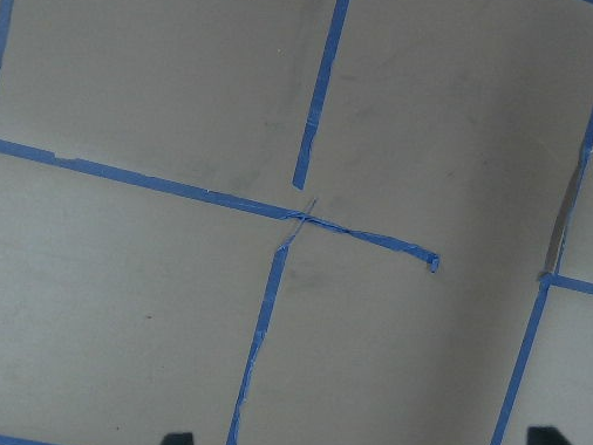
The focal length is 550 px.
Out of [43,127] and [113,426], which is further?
[113,426]

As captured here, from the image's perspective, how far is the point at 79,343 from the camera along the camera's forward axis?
451 mm

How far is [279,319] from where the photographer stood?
18.18 inches

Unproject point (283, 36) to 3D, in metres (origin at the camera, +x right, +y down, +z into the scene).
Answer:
(-0.010, -0.147, 0.438)

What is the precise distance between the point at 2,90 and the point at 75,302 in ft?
0.565

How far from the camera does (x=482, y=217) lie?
46.8cm

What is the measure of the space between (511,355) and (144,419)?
0.328 m

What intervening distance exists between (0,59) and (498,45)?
39.3 centimetres

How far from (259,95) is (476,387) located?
0.319 meters

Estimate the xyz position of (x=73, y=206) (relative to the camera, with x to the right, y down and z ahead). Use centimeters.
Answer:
(-17.6, -1.2, 43.9)

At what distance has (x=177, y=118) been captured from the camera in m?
0.438

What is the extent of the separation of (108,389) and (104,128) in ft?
0.703

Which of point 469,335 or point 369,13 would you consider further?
point 469,335

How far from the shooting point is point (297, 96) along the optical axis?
444mm

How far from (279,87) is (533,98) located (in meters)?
0.216

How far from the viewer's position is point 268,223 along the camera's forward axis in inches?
17.83

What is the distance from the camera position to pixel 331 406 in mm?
474

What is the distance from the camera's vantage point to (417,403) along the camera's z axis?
48.0cm

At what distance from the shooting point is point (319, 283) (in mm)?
462

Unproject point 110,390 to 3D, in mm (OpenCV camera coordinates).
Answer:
(-155, 141, 456)
